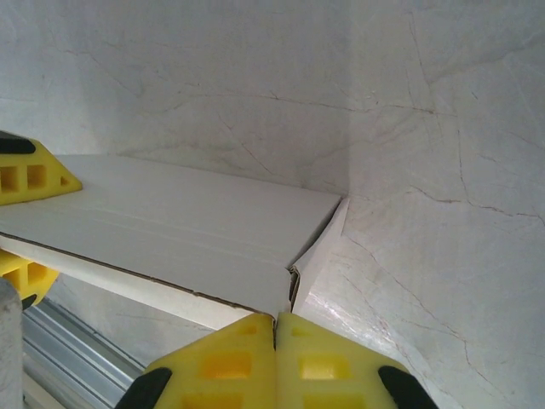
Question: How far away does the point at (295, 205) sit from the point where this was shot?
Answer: 19.2 cm

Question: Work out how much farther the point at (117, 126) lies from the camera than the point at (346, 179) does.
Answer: 5.4 cm

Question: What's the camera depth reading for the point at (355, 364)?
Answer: 6.5 cm

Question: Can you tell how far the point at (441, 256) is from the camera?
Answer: 20.5 cm

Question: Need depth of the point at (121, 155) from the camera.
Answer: 27.4 cm

